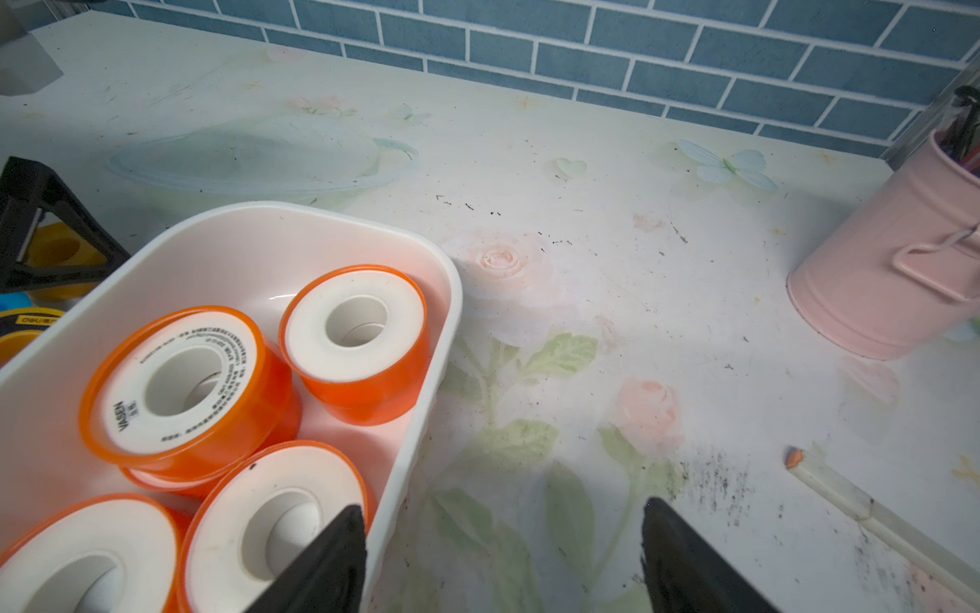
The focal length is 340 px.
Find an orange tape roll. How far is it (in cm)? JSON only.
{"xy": [355, 320], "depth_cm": 19.9}
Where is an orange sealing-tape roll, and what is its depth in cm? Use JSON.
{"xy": [280, 496], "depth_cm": 15.7}
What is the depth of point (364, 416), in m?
0.187
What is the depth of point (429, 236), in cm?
29.5
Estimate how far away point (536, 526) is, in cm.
17.9
